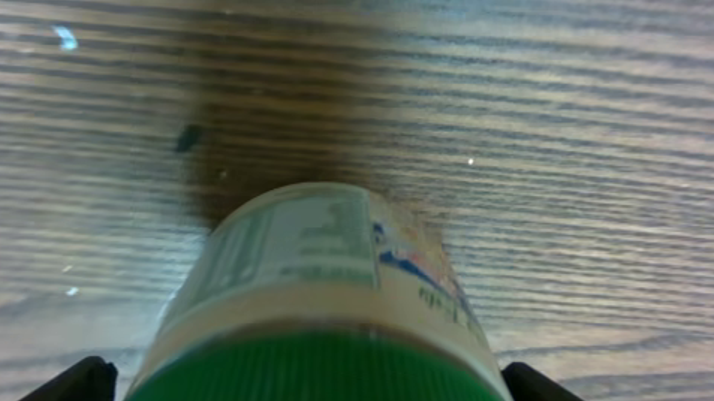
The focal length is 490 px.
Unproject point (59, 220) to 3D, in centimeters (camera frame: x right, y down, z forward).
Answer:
(-7.8, 0.5, 12.0)

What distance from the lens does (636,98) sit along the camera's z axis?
118mm

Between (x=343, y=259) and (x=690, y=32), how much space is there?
9.4cm

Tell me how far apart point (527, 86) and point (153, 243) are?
10.0cm

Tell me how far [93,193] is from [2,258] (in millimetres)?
34

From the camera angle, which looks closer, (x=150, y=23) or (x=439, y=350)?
(x=439, y=350)

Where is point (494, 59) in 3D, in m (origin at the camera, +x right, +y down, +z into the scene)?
(0.031, -0.032, 0.112)

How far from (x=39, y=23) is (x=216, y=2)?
4.0cm

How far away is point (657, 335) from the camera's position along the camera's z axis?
0.468 feet

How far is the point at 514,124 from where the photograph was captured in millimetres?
118

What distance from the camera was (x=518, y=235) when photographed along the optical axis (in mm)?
129

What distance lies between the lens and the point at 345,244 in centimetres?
8.6

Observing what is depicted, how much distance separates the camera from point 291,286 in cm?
7.4

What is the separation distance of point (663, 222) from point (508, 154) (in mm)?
46

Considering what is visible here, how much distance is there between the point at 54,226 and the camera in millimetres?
121

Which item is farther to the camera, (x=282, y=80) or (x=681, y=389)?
(x=681, y=389)

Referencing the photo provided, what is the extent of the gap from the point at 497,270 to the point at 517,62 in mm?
54

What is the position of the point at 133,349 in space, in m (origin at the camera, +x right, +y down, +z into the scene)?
(-0.065, 0.044, 0.136)

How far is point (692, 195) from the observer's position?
127 mm

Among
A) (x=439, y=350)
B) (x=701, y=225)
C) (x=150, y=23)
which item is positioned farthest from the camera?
(x=701, y=225)

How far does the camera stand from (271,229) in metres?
0.094

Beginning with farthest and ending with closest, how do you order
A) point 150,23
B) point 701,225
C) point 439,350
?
point 701,225, point 150,23, point 439,350
